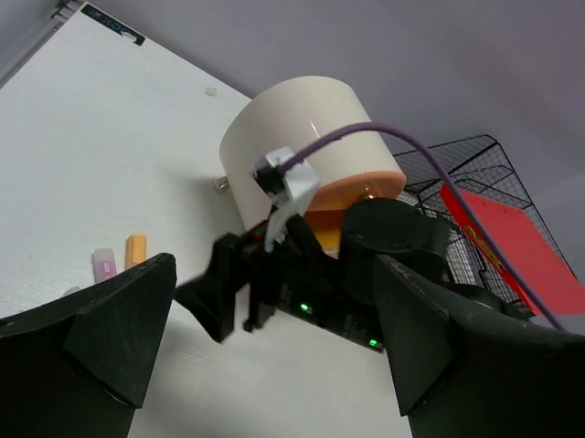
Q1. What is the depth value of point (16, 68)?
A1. Depth: 52.1 centimetres.

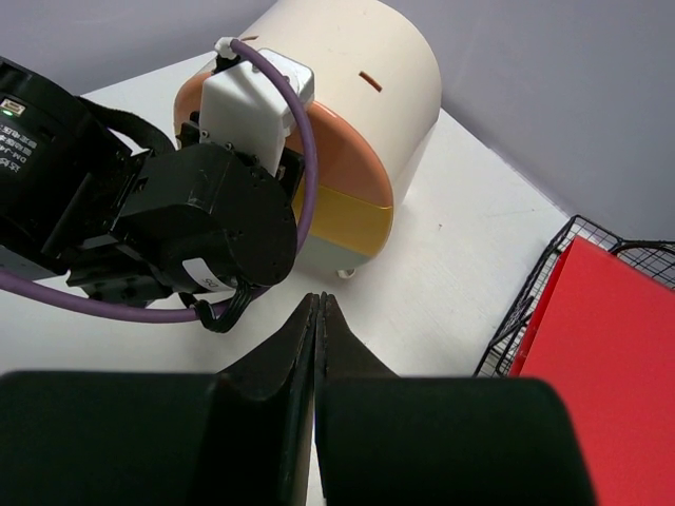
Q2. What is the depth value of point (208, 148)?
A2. Depth: 17.7 centimetres.

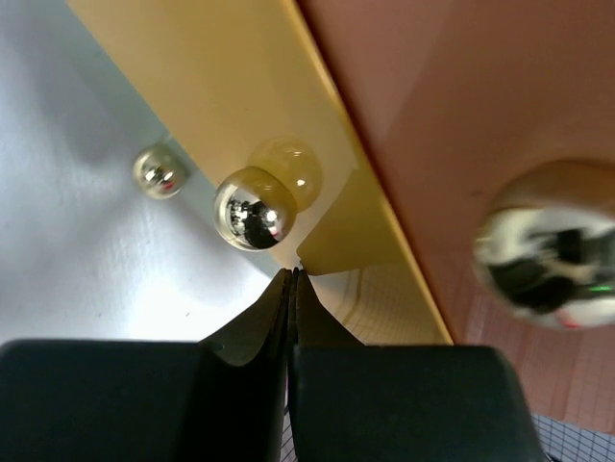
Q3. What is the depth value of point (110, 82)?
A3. Depth: 19.3 centimetres.

